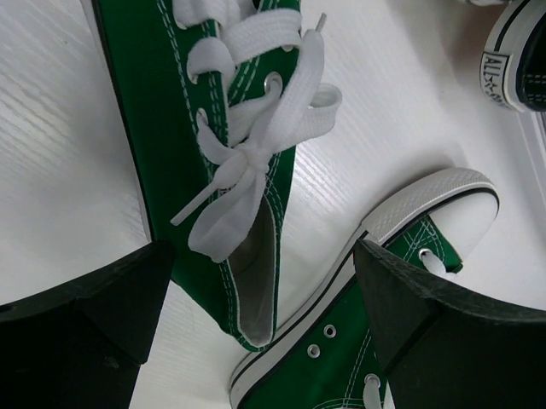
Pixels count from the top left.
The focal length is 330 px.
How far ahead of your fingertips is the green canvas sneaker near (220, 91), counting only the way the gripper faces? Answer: about 0.007 m
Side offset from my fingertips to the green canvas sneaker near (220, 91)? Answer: 0.010 m left
